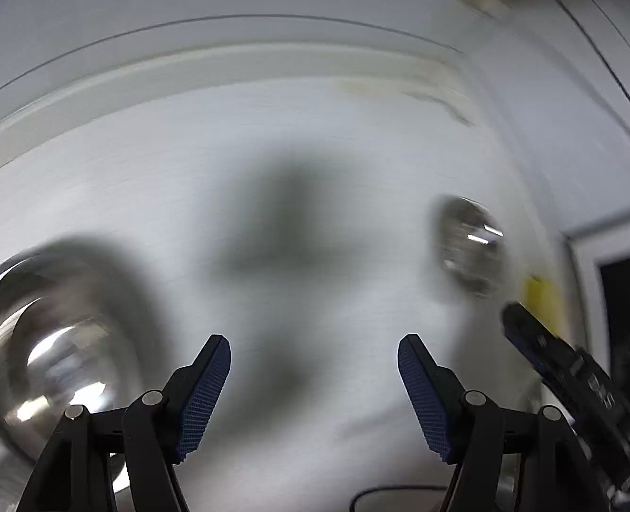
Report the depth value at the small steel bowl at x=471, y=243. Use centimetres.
38.0

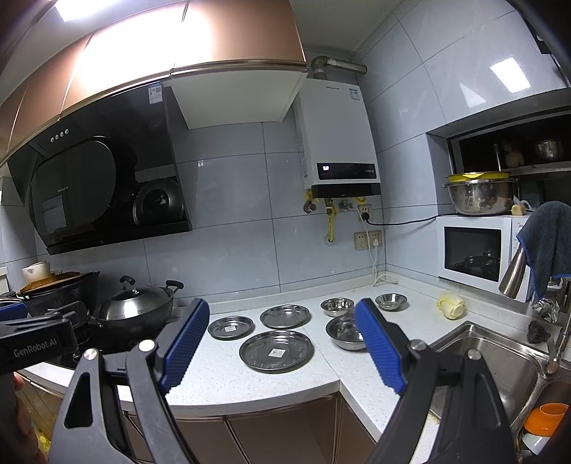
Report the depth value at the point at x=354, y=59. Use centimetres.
89.9

